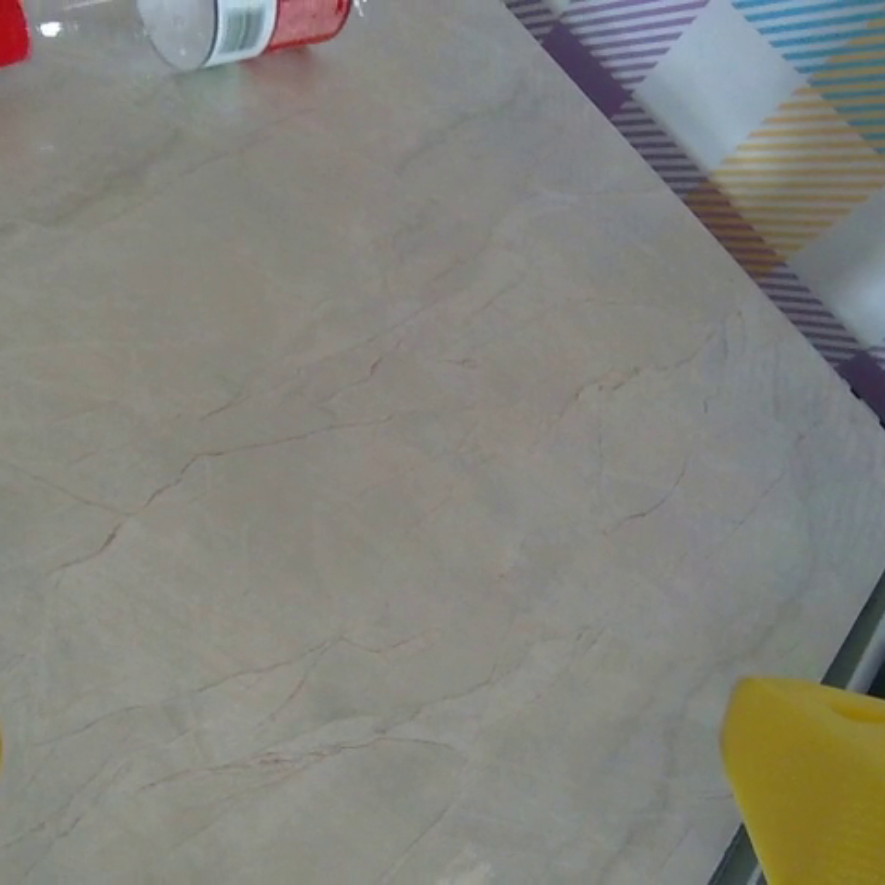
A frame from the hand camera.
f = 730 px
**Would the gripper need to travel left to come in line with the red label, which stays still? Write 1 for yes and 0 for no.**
1

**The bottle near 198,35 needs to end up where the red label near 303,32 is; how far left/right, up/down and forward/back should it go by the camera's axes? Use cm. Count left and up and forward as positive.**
(-5.2, 1.2, 1.9)

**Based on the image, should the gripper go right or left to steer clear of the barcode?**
right

